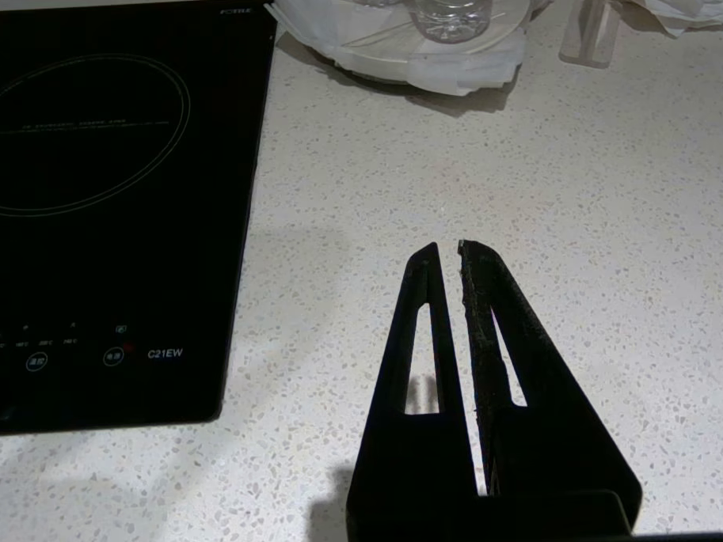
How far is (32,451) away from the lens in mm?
312

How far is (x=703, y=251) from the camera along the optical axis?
1.085ft

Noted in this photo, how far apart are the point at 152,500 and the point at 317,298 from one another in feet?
0.481

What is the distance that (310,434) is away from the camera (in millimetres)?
297

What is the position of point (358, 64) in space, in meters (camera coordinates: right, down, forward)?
(-0.002, -0.171, 0.425)

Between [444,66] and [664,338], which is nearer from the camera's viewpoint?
[664,338]

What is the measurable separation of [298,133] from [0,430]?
0.283 m

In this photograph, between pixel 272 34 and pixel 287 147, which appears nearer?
pixel 287 147

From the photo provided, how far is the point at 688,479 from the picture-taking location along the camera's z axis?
25.7cm

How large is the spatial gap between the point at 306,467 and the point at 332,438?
20 millimetres

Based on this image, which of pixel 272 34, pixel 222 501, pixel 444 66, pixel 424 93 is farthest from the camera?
pixel 272 34

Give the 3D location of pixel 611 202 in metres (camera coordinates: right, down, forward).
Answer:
(0.185, -0.051, 0.360)

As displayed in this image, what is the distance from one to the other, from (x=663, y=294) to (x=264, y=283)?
267 mm

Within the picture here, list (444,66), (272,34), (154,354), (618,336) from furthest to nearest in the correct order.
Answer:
(272,34) → (444,66) → (154,354) → (618,336)

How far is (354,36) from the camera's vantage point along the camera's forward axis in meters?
0.439

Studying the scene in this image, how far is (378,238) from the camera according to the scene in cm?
36.6

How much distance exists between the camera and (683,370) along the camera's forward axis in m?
0.288

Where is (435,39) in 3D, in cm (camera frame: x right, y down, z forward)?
(6.3, -19.9, 43.3)

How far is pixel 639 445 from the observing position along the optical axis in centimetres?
26.9

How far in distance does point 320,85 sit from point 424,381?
29.7cm

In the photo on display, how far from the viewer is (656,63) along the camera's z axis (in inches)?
17.13

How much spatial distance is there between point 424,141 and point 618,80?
0.188 metres

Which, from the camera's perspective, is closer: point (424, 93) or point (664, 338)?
point (664, 338)
